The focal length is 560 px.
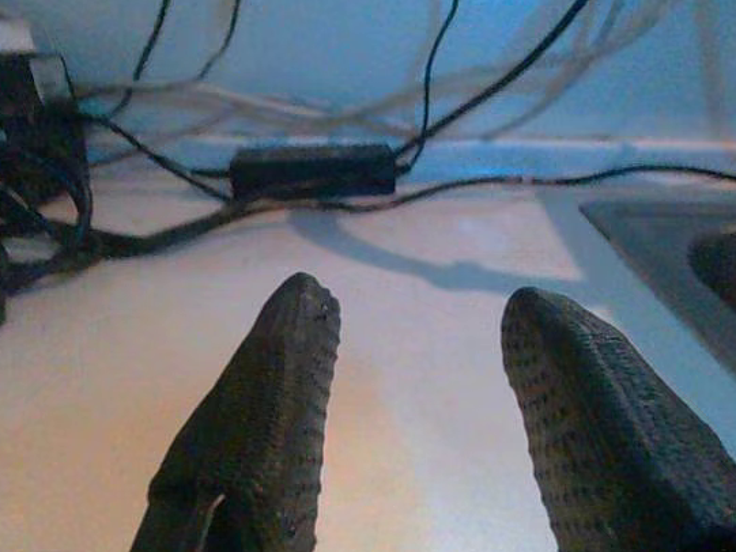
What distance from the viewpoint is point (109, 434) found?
0.199m

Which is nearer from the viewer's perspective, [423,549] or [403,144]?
[423,549]

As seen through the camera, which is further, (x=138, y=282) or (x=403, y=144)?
(x=403, y=144)

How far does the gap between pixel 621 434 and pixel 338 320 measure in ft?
0.174

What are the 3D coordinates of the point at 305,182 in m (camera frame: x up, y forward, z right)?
(0.072, 0.426, -0.048)

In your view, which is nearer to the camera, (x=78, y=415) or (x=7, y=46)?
(x=78, y=415)

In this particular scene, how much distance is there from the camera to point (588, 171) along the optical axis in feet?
1.540

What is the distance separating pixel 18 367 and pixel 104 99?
0.310m

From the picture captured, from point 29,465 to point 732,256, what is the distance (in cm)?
43.4

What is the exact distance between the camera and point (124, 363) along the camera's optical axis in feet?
0.788

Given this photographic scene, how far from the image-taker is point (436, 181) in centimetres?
46.8

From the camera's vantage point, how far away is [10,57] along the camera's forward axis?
386mm

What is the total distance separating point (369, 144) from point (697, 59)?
27.7 centimetres

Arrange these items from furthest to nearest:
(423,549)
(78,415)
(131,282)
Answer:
(131,282) > (78,415) > (423,549)

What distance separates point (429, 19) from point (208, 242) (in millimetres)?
248

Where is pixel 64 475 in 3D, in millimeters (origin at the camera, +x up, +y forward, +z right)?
(-65, 181, -100)

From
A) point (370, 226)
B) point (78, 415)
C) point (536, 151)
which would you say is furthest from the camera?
point (536, 151)

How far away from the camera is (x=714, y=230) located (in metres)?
0.383

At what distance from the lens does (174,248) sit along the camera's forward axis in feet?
1.151

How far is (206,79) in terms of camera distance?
462 mm

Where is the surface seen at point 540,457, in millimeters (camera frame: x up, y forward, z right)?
(-27, 80, 25)

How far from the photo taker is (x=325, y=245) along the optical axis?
35.8 centimetres

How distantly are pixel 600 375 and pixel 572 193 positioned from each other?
0.411 m
